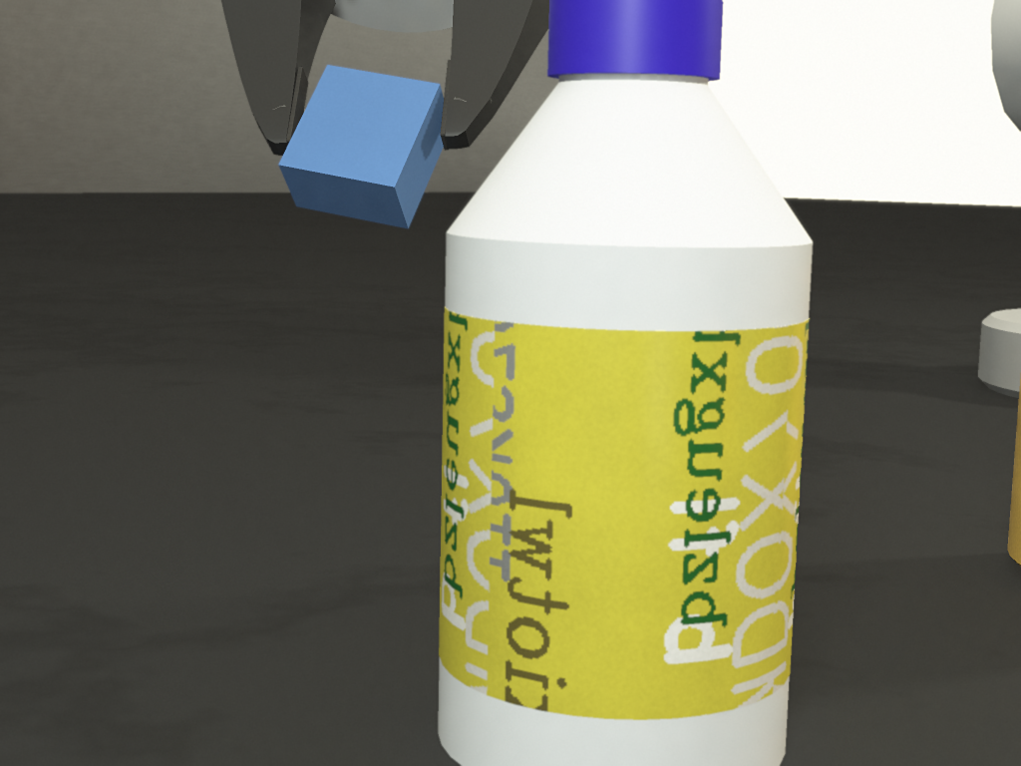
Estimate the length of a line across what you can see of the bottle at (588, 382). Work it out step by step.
Real size ≈ 6.2 cm
Edge pixels: (444, 380), (805, 386)
Apparent size = √((805 - 444)² + (386 - 380)²) = 361 px
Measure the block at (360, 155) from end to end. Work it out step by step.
Real size ≈ 3.6 cm
Edge pixels: (348, 215), (377, 73)
Apparent size = √((377 - 348)² + (215 - 73)²) = 145 px
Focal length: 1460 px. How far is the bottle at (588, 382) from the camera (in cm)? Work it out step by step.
Depth = focal length × real size / apparent size = 1460 × 6.2 / 361 = 25.1 cm
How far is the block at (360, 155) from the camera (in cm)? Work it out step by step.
Depth = focal length × real size / apparent size = 1460 × 3.6 / 145 = 36.2 cm
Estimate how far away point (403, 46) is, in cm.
464.7
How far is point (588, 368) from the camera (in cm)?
23.1
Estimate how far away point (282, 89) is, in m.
0.371
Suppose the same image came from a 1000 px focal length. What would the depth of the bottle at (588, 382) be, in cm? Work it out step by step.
Depth = focal length × real size / apparent size = 1000 × 6.2 / 361 = 17.2 cm
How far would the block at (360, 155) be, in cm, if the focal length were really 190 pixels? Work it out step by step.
Depth = focal length × real size / apparent size = 190 × 3.6 / 145 = 4.7 cm
